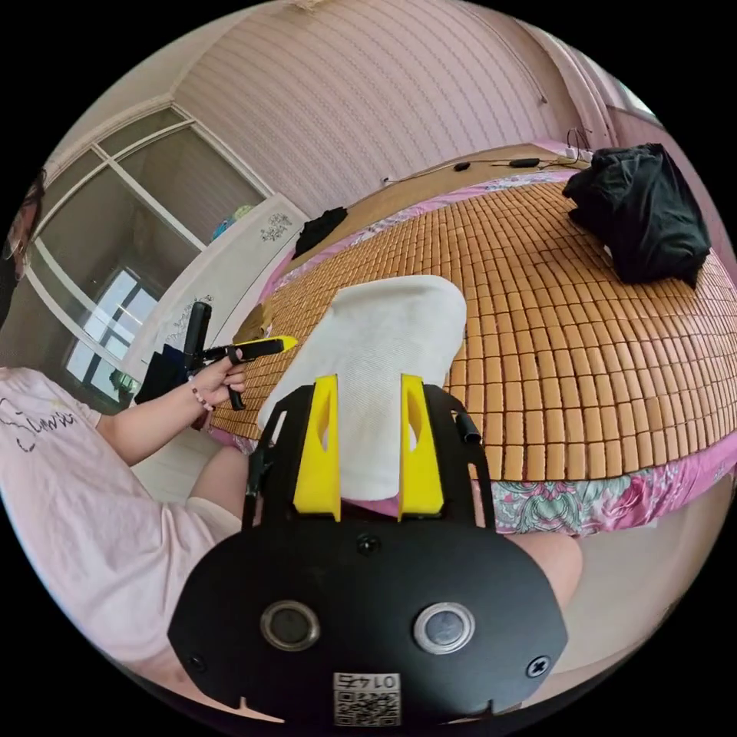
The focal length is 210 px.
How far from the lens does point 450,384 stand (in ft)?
0.990

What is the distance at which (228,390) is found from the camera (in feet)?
1.181

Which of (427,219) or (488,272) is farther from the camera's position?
(427,219)

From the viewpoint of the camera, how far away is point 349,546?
4.4 cm

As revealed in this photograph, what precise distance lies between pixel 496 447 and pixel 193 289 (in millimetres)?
1659

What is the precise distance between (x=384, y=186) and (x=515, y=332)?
6.437ft

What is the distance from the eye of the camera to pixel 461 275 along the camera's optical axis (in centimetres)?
40.6

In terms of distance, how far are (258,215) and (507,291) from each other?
203.5cm

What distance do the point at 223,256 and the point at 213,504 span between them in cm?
157.4

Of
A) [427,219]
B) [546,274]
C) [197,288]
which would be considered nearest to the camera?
[546,274]

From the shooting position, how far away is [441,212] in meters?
0.622

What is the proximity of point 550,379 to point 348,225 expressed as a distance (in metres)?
1.452

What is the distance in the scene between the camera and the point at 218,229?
54.61 inches

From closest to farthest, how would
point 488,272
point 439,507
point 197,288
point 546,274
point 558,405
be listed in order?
point 439,507 → point 558,405 → point 546,274 → point 488,272 → point 197,288

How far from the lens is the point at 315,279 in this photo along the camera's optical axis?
2.894ft

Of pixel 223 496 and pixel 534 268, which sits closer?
pixel 534 268

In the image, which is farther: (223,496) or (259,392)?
(259,392)

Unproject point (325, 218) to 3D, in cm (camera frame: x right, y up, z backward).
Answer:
(-37.4, 130.6, -147.6)

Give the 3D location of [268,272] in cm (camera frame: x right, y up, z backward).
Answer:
(-80.5, 81.9, -147.5)

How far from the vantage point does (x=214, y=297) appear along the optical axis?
3.795ft

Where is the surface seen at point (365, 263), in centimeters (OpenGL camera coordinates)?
(-1.9, 39.6, -69.5)

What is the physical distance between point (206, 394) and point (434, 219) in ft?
2.706

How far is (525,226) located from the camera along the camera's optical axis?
370mm
